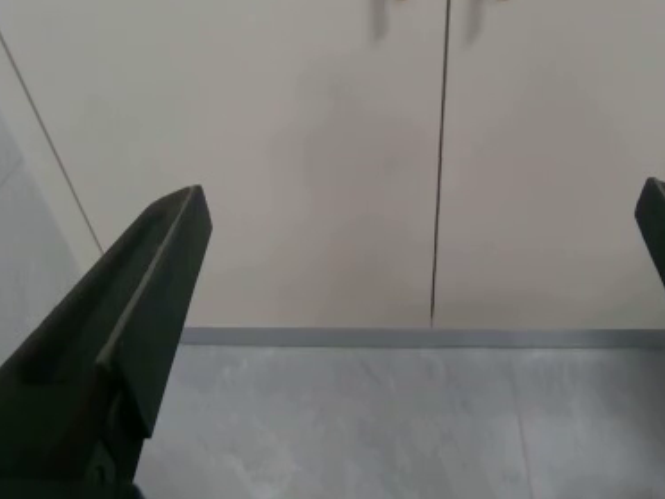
If I'm looking through this camera, how far away is point (478, 340)?

I'd estimate 91.9cm.

If you measured straight from point (440, 0) to the double cabinet doors at (437, 79) with a ruler, what would you get?

My estimate is 7.6cm.

Distance from camera to the double cabinet doors at (437, 79): does it exceed 32cm?

Yes.

What is the true 3D distance from point (258, 356) to point (93, 165)?

Looks like 42.6cm.

Which one is less deep in the scene, point (93, 165) or point (463, 38)?

Point (463, 38) is closer.

What's the spatial distance between point (617, 389) and point (463, 38)?

Straight line: 60.9cm.

What's the depth to point (258, 356)?

Roughly 95.0cm from the viewpoint.

Find the distance between point (583, 397) and the camera.

It's about 84.8cm away.

